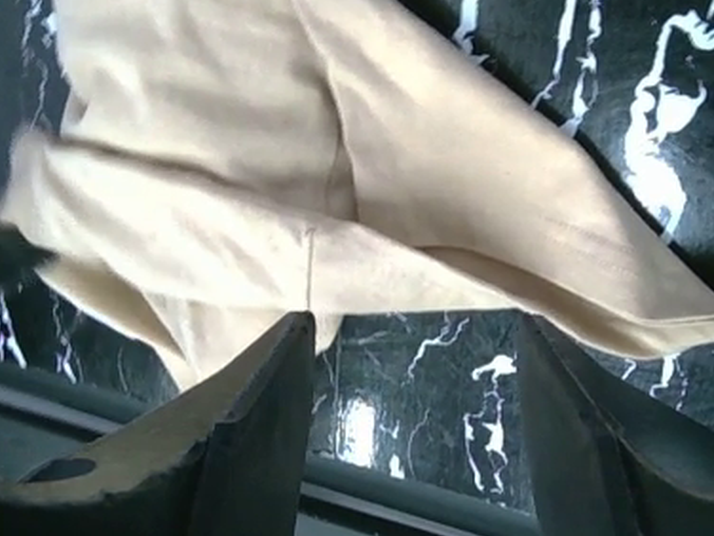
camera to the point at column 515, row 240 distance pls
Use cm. 28.3 cm.
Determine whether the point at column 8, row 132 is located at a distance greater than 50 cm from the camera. No.
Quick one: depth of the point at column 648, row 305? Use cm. 26.4 cm.
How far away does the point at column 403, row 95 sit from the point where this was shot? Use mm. 268 mm.
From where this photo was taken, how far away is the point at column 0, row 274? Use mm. 322 mm.
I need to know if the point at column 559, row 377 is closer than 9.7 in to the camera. Yes.
